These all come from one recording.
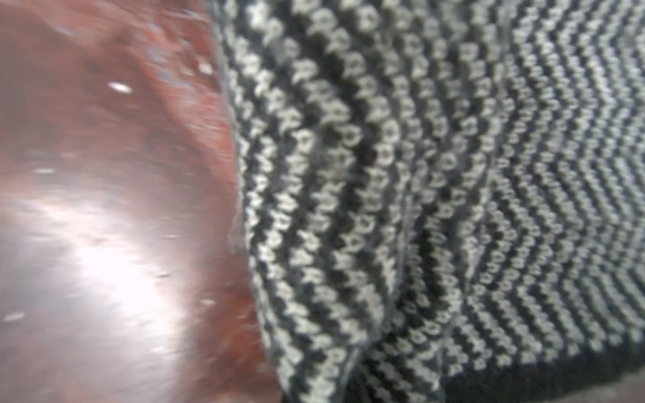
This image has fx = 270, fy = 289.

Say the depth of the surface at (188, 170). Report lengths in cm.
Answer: 8.9 centimeters
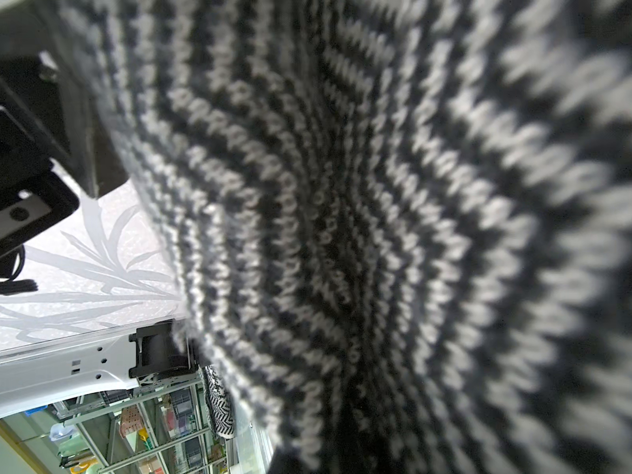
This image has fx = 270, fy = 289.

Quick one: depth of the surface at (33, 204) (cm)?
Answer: 12.5 centimeters
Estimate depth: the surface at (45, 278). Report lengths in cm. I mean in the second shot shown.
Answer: 60.4 centimeters
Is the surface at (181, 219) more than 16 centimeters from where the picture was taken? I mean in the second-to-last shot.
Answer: no
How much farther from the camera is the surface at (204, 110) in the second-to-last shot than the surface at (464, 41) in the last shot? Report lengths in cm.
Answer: 4.3 centimeters
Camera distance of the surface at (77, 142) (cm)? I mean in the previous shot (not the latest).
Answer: 8.1 centimeters
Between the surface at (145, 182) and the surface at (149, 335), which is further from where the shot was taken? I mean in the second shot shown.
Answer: the surface at (149, 335)
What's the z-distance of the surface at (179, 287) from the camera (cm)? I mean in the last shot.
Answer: 7.0 centimeters
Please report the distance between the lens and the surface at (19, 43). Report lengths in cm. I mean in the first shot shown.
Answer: 7.5 centimeters
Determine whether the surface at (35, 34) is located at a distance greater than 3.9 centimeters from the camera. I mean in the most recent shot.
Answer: yes
